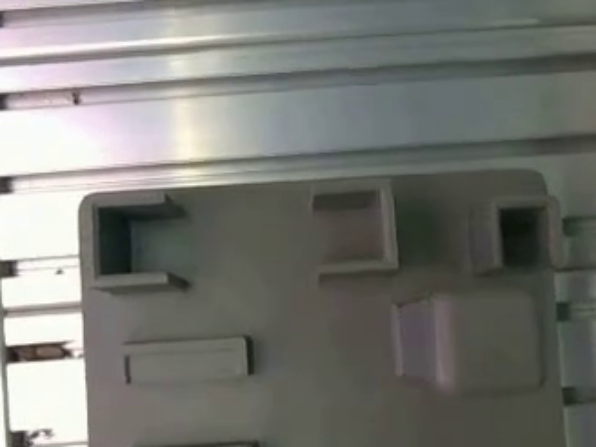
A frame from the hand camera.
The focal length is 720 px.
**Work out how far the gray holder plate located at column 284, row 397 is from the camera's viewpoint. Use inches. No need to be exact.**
13 inches

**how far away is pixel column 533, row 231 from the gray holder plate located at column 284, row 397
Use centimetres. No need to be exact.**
13 centimetres

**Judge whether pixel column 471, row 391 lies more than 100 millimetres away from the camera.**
Yes

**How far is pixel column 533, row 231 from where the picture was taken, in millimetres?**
310 millimetres

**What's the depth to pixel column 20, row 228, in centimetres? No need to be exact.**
34 centimetres

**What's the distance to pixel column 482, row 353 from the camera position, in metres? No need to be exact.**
0.19 metres

